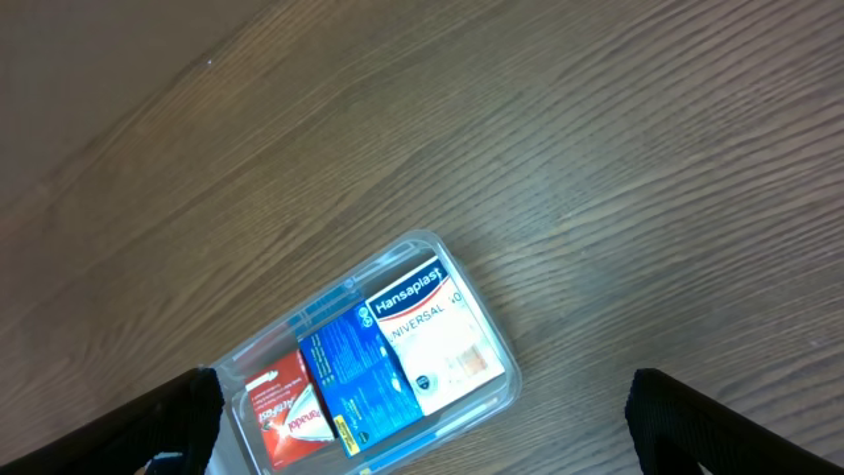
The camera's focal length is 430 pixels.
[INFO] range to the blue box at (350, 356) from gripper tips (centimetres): 29.6
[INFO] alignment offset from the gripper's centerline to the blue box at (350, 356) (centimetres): left: 6.1 / down: 18.1
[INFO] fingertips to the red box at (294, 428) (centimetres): left: 11.4 / down: 24.9 / forward: 20.8
